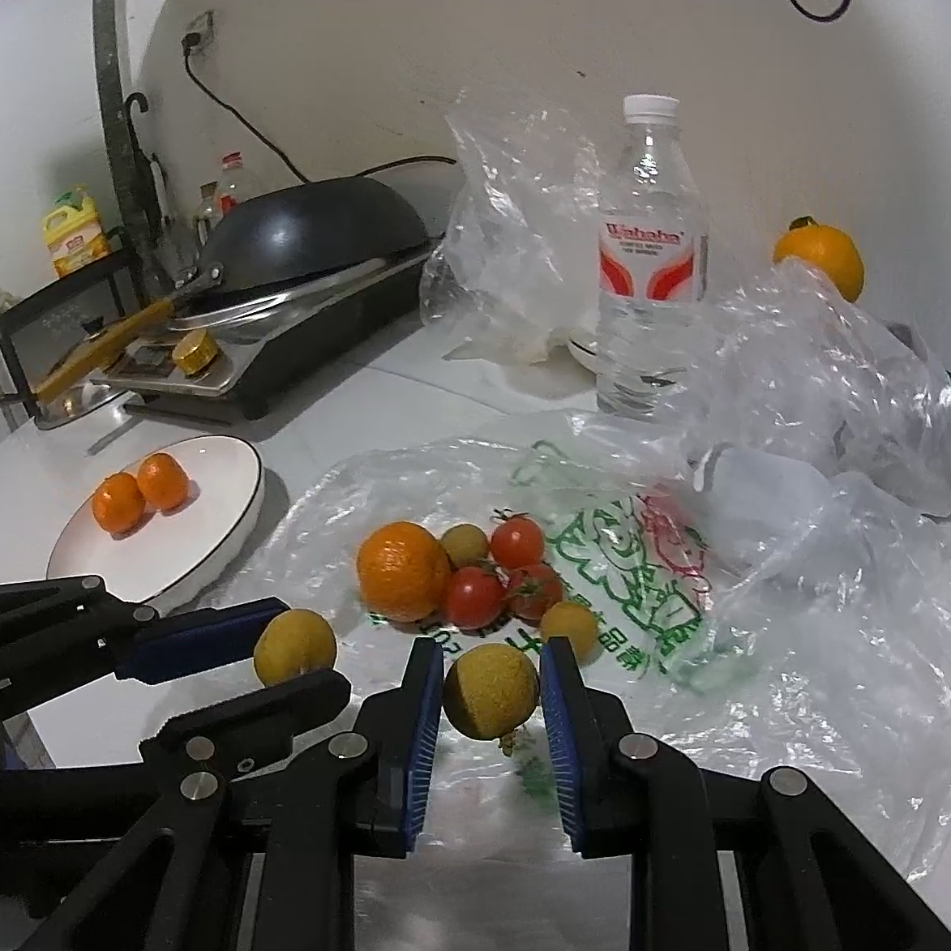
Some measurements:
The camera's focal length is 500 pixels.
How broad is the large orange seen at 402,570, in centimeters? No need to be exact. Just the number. 4
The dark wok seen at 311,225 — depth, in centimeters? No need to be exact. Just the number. 44
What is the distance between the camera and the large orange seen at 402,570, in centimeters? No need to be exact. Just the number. 21
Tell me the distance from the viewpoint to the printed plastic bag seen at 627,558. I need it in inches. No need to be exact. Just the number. 9
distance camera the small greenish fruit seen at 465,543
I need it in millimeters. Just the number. 242
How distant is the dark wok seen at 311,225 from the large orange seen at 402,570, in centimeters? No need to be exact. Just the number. 43
